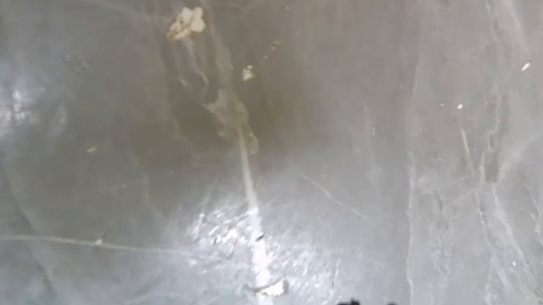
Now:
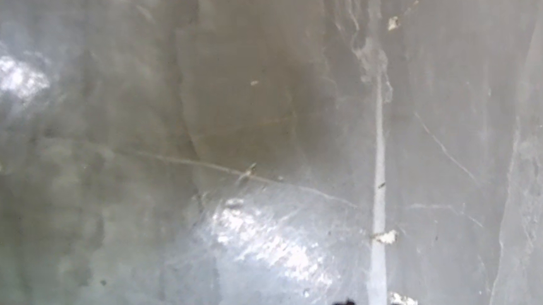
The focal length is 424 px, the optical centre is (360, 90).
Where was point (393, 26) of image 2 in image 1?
[248, 75]
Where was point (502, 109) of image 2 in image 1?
[390, 146]
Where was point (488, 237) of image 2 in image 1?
[393, 277]
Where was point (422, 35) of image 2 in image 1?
[284, 81]
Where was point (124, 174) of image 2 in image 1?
out of view
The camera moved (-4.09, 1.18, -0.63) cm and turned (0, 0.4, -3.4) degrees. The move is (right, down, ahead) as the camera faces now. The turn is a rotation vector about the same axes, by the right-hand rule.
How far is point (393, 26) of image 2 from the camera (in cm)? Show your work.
Same point in image 1: (248, 75)
Lens distortion: small
With the camera's turn undone = (248, 75) rotated by (0, -0.4, 3.4) degrees = (246, 68)
Shift in x = 246 - 393 = -147 px
Pixels from centre = 246 - 360 = -114 px
Depth = (focal length * move right - pixels from centre * move ahead) / shift = (424 * (-4.09) - (-114) * (-0.63)) / (-147) = (-1734.16 - 71.82) / (-147) = -1805.98 / (-147) = 12.3 cm
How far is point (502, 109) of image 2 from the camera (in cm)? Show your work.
Same point in image 1: (390, 146)
Lens distortion: small
With the camera's turn undone = (390, 146) rotated by (0, -0.4, 3.4) degrees = (384, 148)
Shift in x = 384 - 502 = -118 px
Pixels from centre = 384 - 360 = 24 px
Depth = (focal length * move right - pixels from centre * move ahead) / shift = (424 * (-4.09) - 24 * (-0.63)) / (-118) = (-1734.16 - (-15.12)) / (-118) = -1719.04 / (-118) = 14.6 cm
